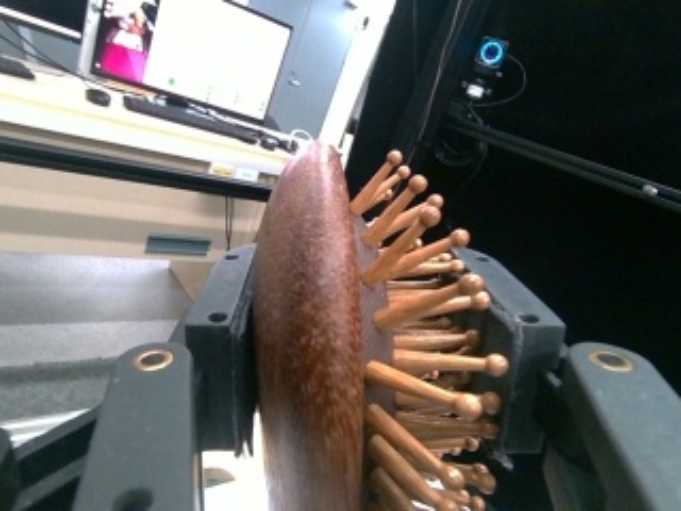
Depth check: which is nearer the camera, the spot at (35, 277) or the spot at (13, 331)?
The spot at (13, 331).
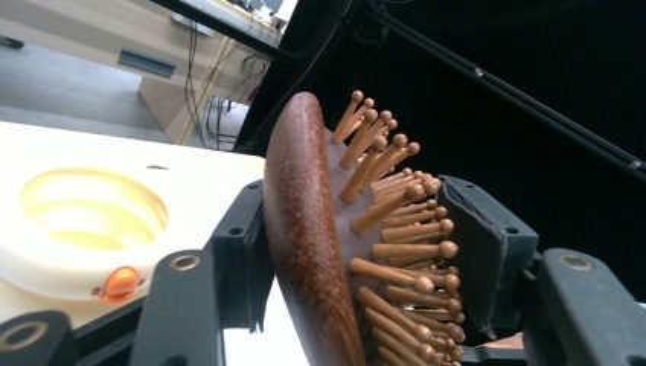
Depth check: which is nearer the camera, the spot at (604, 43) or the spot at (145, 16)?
The spot at (604, 43).
